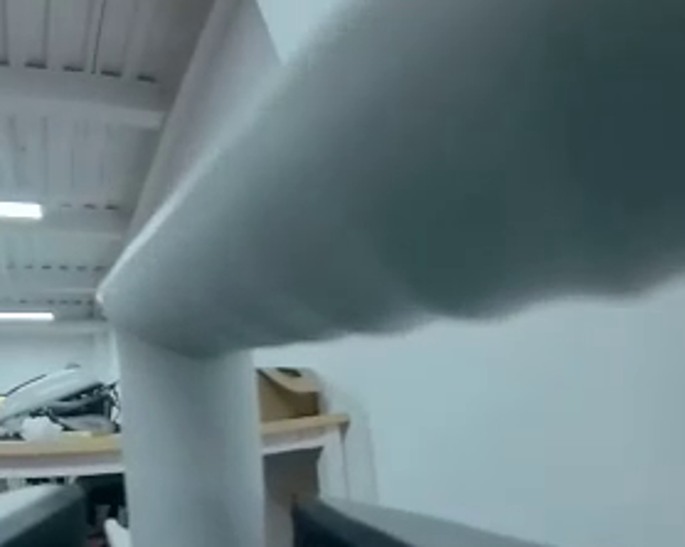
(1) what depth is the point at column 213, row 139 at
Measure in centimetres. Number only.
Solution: 179.3
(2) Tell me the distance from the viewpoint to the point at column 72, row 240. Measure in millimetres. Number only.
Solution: 3545
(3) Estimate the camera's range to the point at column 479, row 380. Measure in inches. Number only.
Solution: 19.2
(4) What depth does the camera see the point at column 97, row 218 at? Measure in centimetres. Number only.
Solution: 326.0
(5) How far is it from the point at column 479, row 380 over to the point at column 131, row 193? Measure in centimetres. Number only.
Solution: 367.8
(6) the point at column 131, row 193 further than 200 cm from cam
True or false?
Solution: true
